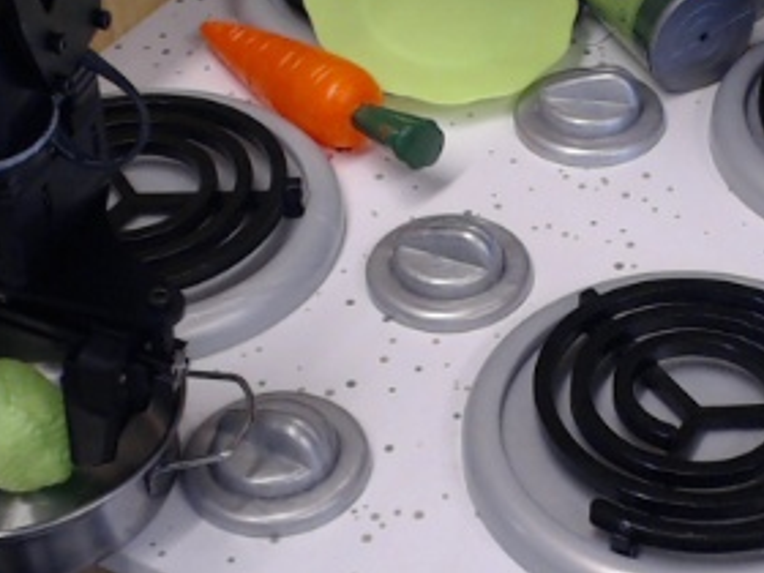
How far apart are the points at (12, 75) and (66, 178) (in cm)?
4.7
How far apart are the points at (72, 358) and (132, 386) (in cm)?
1.9
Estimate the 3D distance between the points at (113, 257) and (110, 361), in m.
0.03
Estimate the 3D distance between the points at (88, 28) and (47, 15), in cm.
2.7
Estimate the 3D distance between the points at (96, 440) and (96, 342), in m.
0.03
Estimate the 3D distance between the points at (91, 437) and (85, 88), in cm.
9.5
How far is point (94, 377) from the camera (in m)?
0.42
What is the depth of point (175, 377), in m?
0.43
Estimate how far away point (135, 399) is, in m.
0.47
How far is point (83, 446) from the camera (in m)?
0.45
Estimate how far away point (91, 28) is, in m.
0.39
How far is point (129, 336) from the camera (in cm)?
42.6
